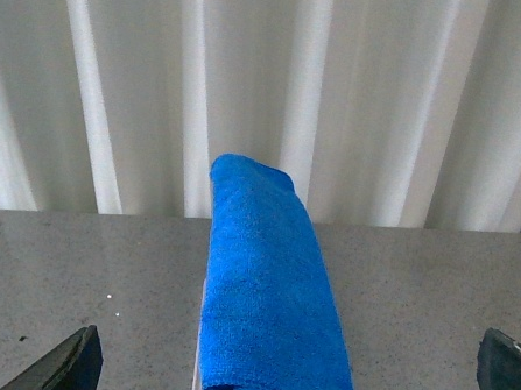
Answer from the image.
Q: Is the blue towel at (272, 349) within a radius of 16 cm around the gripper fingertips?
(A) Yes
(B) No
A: B
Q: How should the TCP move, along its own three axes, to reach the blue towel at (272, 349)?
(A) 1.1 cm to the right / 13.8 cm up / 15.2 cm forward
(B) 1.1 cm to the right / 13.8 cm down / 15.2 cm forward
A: B
